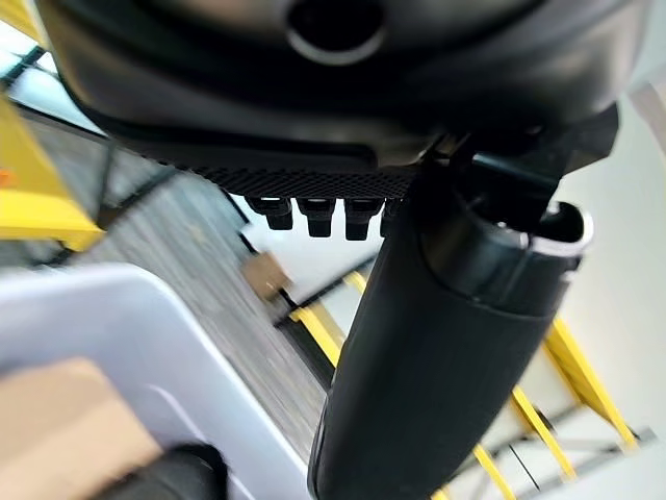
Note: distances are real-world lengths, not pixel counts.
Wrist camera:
Distance of pixel (388, 238) relative to pixel (502, 242)? Reply in plain English. -> The Euclidean distance from pixel (502, 242) to pixel (388, 238) measures 2.7 centimeters.
Say which is nearer to the lens: pixel (388, 238) or pixel (37, 258). Reply in plain English. -> Of the two, pixel (388, 238) and pixel (37, 258), the one nearest the camera is pixel (388, 238).
Pixel (458, 455) or pixel (502, 242), farther from camera? Reply in plain English. -> Seen from the camera, of pixel (458, 455) and pixel (502, 242) the further one is pixel (458, 455).
Report the depth value at pixel (68, 386). Reply in plain English. -> Along the camera's viewing axis, pixel (68, 386) is 32.6 centimeters out.
